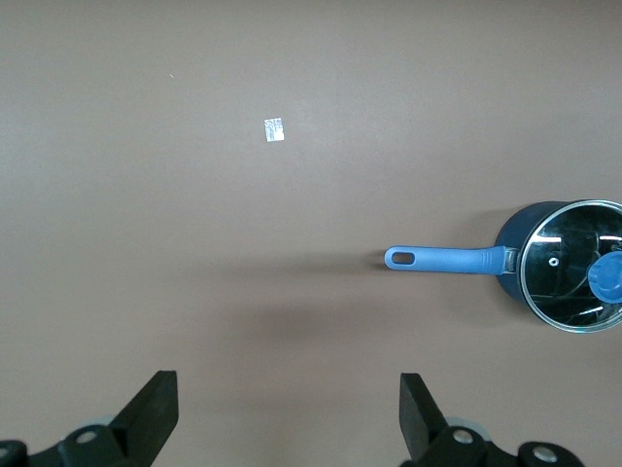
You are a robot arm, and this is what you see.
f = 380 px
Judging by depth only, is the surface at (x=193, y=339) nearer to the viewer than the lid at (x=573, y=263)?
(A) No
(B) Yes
A
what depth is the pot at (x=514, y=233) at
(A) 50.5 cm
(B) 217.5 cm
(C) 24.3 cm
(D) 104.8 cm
A
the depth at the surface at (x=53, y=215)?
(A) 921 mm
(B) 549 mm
B
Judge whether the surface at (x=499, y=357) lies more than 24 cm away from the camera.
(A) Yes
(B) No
A
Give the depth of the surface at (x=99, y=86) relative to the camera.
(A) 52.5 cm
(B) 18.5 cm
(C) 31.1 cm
A
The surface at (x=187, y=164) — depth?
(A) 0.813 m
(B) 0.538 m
B
